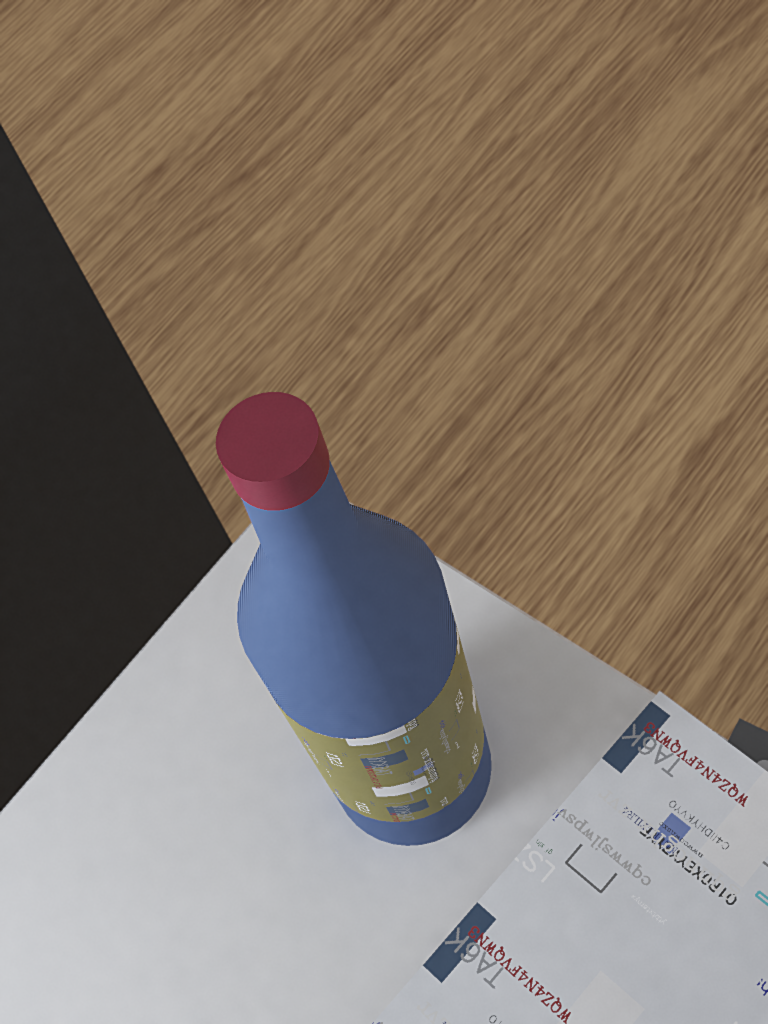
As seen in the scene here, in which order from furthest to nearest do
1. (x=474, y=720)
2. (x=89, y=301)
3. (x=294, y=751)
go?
1. (x=89, y=301)
2. (x=294, y=751)
3. (x=474, y=720)

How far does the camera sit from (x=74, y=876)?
25.63 inches

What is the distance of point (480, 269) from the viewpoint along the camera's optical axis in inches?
72.66

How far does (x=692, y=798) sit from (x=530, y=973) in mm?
105

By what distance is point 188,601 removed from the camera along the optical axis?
71.2 centimetres

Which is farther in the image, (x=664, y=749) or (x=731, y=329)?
(x=731, y=329)

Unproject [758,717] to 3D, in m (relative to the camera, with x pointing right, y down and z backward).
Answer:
(0.409, 0.224, -1.495)

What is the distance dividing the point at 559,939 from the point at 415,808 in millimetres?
85

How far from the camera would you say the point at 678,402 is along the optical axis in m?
1.70

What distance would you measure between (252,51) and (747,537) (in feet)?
3.60

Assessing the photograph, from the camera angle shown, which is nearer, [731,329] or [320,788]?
[320,788]

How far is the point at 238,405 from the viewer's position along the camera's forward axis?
1.301ft

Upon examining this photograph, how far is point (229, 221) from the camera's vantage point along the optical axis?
77.01 inches

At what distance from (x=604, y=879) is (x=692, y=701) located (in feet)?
3.12

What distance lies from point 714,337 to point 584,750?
119.0 centimetres

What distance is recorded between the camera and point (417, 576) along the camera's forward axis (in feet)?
1.54

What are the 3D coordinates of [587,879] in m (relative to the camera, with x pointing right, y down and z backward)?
(0.089, 0.161, -0.599)

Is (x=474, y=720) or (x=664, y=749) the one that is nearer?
(x=474, y=720)

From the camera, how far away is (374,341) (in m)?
1.82

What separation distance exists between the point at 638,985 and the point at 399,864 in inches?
4.70

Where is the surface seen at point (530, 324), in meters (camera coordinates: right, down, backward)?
(0.191, -0.245, -1.790)

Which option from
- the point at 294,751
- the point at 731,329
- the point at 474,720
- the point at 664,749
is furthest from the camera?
the point at 731,329

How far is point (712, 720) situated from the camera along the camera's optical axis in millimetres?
1502
